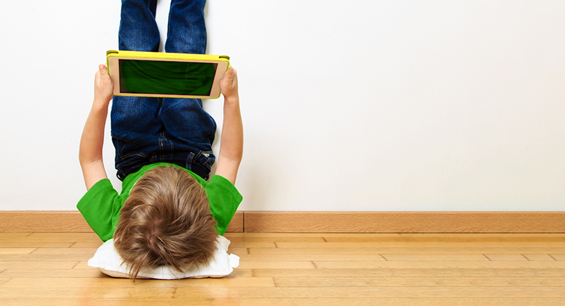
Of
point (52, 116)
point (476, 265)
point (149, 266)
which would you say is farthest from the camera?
point (52, 116)

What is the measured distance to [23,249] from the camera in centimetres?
93

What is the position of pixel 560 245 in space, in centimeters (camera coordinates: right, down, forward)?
(80, 27, 108)

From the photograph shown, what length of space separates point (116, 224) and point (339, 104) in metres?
0.74

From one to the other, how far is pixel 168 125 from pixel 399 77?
733 mm

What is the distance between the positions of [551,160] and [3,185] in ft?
5.71

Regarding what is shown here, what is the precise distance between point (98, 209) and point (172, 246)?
266 mm

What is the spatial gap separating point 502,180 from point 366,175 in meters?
0.46

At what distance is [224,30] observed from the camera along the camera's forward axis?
1153 mm

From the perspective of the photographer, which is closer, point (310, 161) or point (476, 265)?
point (476, 265)

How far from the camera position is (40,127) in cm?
112

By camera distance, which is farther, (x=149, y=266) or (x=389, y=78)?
(x=389, y=78)

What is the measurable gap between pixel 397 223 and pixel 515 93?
1.93ft

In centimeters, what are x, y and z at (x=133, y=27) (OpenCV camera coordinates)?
(-42, -36, 107)

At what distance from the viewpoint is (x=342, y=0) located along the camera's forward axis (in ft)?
3.88

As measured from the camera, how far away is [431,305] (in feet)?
2.04

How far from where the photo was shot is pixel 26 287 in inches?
26.4

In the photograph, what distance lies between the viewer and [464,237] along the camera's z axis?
1169mm

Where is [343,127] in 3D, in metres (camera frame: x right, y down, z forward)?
(0.20, -0.08, 1.20)

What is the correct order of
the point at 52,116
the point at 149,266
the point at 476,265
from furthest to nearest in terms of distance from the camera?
the point at 52,116 > the point at 476,265 > the point at 149,266

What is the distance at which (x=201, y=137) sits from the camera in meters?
1.07

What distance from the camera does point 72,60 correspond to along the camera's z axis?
3.66 feet

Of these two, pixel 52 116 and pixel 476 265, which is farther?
pixel 52 116
